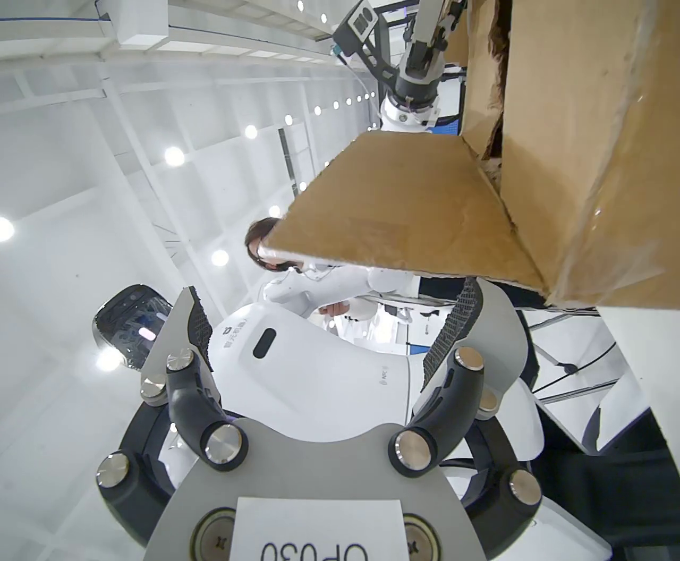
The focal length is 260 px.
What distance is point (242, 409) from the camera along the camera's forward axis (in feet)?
1.335

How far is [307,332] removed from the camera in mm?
530

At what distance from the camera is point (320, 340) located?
20.65 inches

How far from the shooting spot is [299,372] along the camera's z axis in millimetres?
460

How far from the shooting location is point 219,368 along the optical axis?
1.463 feet

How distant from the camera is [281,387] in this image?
0.431m
